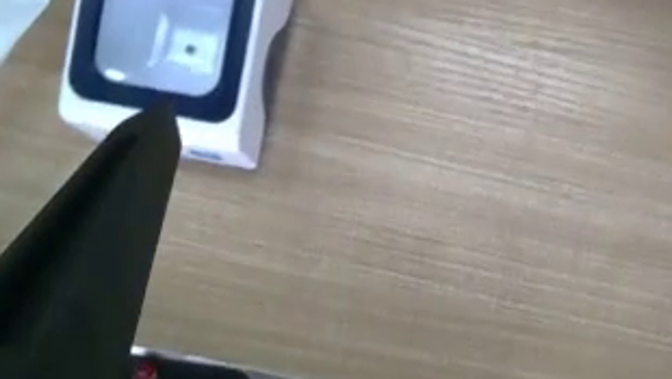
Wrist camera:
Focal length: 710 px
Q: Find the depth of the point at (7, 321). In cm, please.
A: Its depth is about 8cm.
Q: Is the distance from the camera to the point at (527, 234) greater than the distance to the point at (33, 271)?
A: Yes
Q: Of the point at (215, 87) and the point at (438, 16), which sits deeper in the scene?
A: The point at (438, 16).
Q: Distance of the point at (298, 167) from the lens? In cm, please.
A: I'd say 41cm.
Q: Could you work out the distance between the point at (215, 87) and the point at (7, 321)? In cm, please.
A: About 28cm, straight-line.
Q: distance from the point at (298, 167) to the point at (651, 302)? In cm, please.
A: Around 21cm.
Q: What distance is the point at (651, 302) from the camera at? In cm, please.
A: It's roughly 39cm from the lens.
